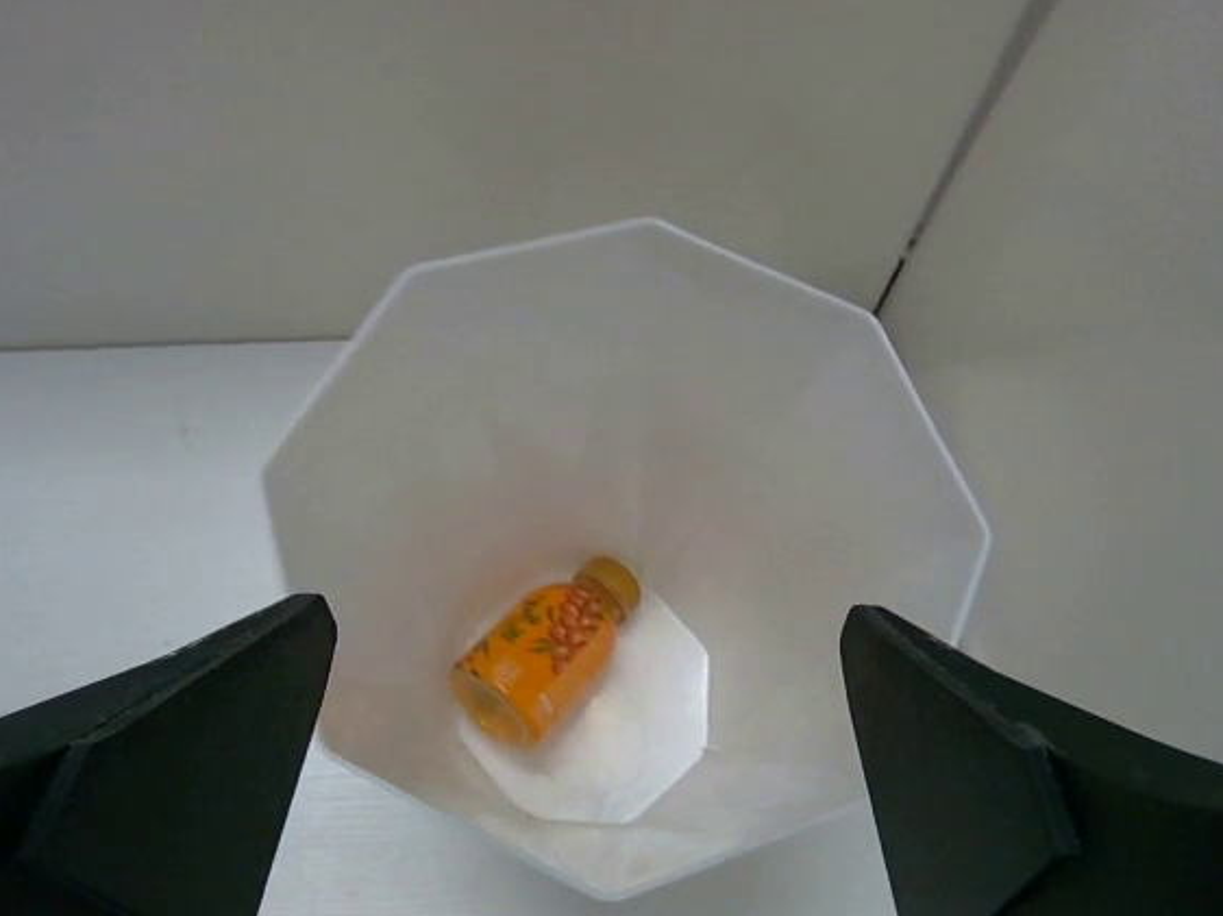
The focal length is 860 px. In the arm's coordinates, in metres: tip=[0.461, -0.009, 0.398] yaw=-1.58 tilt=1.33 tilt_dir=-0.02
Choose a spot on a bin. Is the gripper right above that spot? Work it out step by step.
Bin: at (643, 231)
Where the gripper would land: (566, 834)
Error right in the picture ≈ 0.019 m
Error up in the picture ≈ 0.177 m
Picture right, in the arm's axes = (cos(yaw), sin(yaw)) = (cos(-1.58), sin(-1.58)) = (-0.009, -1.000)
Picture up, in the arm's axes = (-sin(yaw), cos(yaw)) = (1.000, -0.009)
Move = error right × picture right + error up × picture up = 0.019 × (-0.009, -1.000) + 0.177 × (1.000, -0.009) = (0.177, -0.021) m
Target = tip + move = (0.461, -0.009) + (0.177, -0.021) = (0.638, -0.030) m
Distance to move = √(0.177² + (-0.021)²) = 0.178 m
Lined up (within 0.02 m)? 0.178 ≥ 0.02, so no
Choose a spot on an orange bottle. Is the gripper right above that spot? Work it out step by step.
Orange bottle: at (545, 658)
Where the gripper would land: (566, 834)
Error right in the picture ≈ -0.014 m
Error up in the picture ≈ 0.079 m
Picture right, in the arm's axes = (cos(yaw), sin(yaw)) = (cos(-1.58), sin(-1.58)) = (-0.009, -1.000)
Picture up, in the arm's axes = (-sin(yaw), cos(yaw)) = (1.000, -0.009)
Move = error right × picture right + error up × picture up = -0.014 × (-0.009, -1.000) + 0.079 × (1.000, -0.009) = (0.079, 0.013) m
Target = tip + move = (0.461, -0.009) + (0.079, 0.013) = (0.540, 0.004) m
Distance to move = √(0.079² + 0.013²) = 0.080 m
Lined up (within 0.02 m)? 0.080 ≥ 0.02, so no
